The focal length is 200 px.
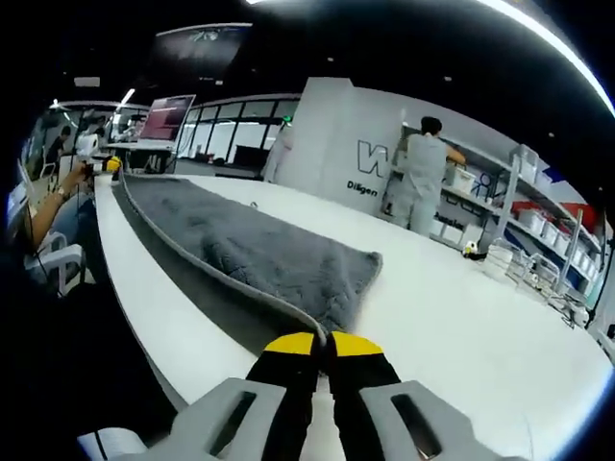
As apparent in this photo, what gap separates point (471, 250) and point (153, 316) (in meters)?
1.13

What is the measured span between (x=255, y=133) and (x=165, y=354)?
4.75 meters

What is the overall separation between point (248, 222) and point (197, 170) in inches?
100.61

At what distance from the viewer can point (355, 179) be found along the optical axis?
9.281ft

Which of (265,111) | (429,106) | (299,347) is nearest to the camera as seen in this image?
(299,347)

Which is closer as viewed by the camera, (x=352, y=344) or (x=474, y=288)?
(x=352, y=344)

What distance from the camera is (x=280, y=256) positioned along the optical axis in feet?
0.85

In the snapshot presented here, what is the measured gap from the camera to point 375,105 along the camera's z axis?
2493 millimetres

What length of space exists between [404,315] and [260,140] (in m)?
4.52

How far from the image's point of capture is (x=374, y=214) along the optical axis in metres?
2.81

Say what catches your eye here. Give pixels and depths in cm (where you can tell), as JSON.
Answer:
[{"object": "white table", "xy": [461, 317], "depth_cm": 24.1}, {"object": "towel", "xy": [250, 252]}]

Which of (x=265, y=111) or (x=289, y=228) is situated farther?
(x=265, y=111)

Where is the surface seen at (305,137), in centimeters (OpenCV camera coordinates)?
(-20.5, -156.4, 284.9)

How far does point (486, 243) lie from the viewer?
74.65 inches

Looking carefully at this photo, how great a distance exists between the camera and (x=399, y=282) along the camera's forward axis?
0.32 metres

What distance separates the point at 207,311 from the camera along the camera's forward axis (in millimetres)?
137

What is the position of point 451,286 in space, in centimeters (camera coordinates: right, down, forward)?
(28.8, 10.3, 36.6)

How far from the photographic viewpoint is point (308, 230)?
45.6 cm
